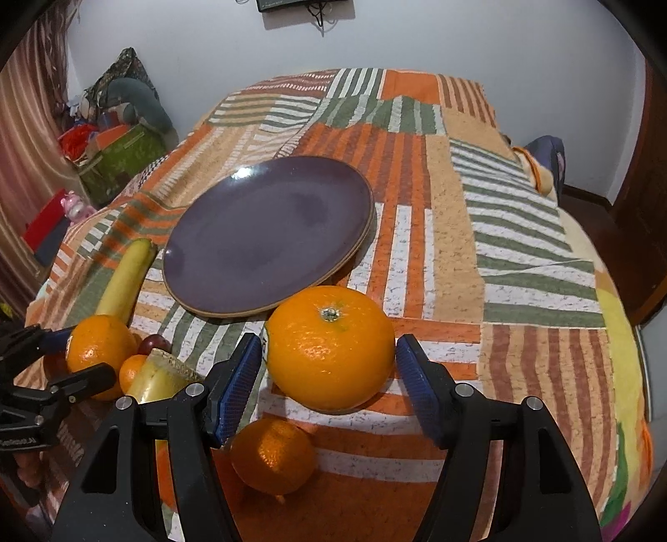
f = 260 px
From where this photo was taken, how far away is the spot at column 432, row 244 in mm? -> 177 millimeters or so.
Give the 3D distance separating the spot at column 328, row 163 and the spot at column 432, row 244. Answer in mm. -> I get 130 millimeters.
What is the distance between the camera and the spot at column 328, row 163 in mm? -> The spot at column 328, row 163 sits about 236 millimeters away.
